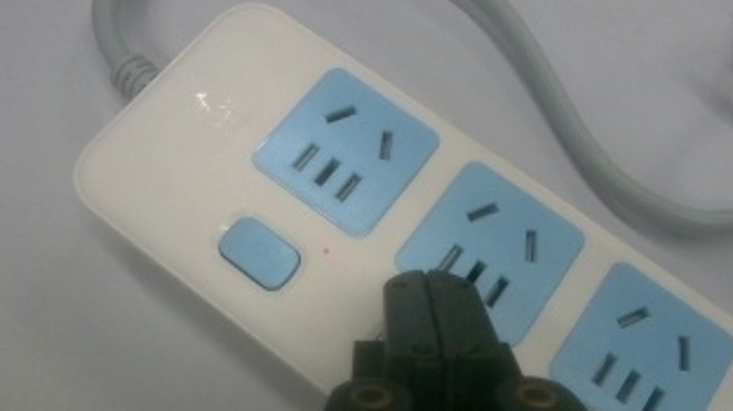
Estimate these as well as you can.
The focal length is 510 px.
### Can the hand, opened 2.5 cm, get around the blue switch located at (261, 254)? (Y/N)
Y

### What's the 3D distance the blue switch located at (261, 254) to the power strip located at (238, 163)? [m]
0.024 m

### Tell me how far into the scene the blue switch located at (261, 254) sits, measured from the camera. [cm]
11.7 cm

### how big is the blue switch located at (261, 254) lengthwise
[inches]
0.7 in

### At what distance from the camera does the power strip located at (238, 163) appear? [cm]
12.2 cm

